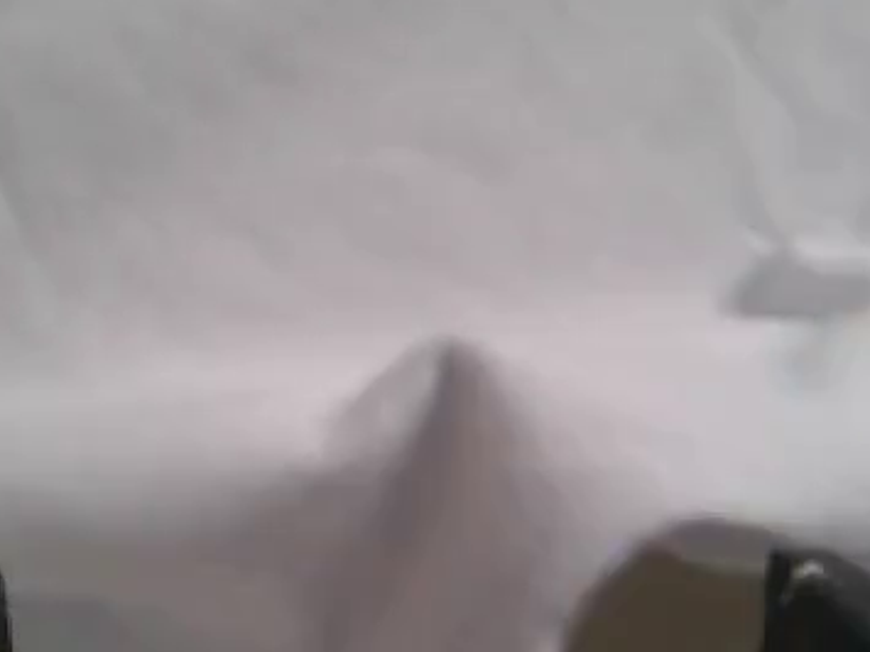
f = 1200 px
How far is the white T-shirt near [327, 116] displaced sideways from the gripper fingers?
8 millimetres to the left
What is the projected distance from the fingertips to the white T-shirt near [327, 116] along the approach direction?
about 86 millimetres
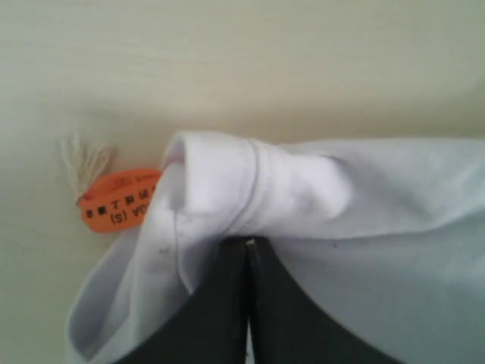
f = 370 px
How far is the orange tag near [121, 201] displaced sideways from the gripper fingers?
38 millimetres to the left
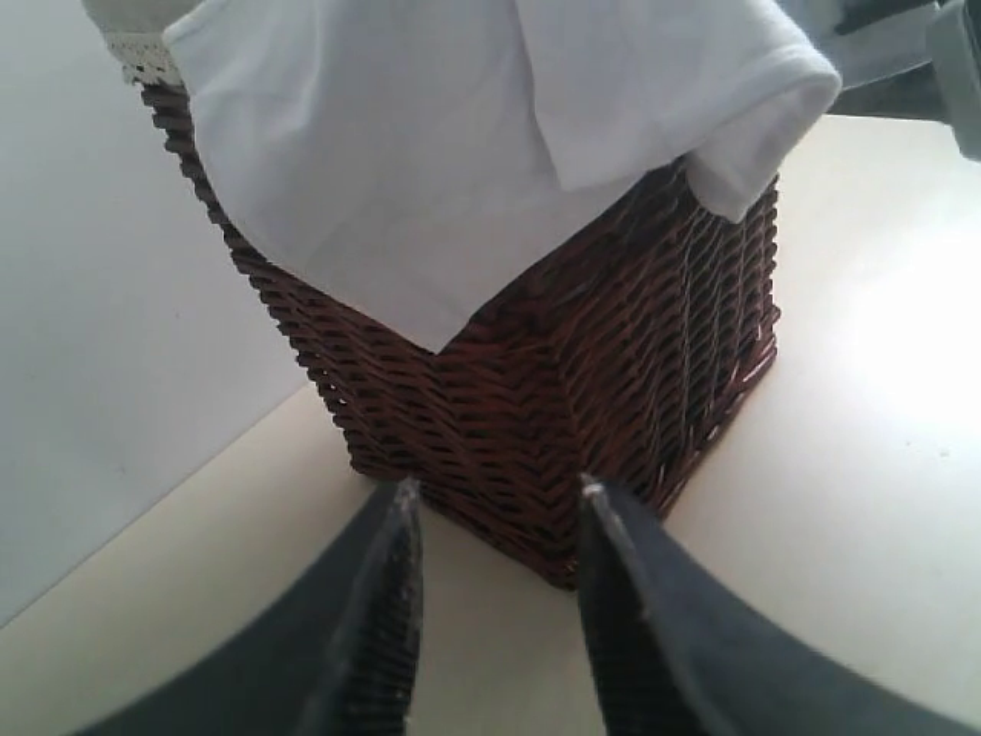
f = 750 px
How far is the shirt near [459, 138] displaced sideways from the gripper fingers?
11 millimetres to the left
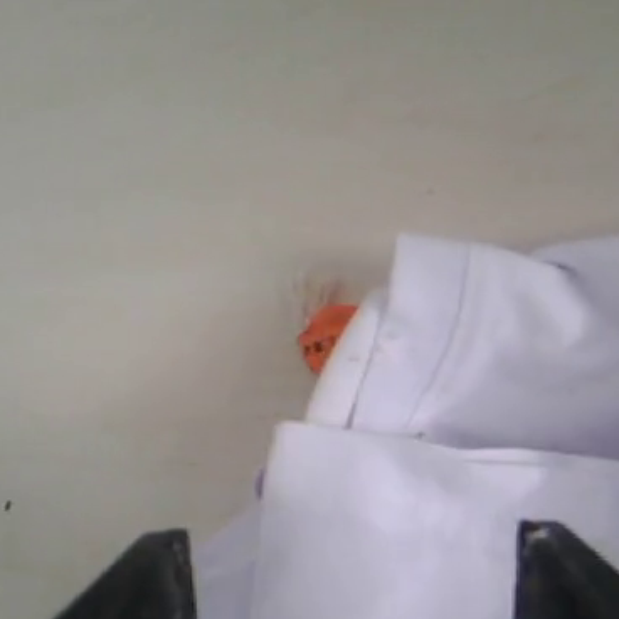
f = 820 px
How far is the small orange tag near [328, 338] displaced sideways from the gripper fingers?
5 millimetres to the left
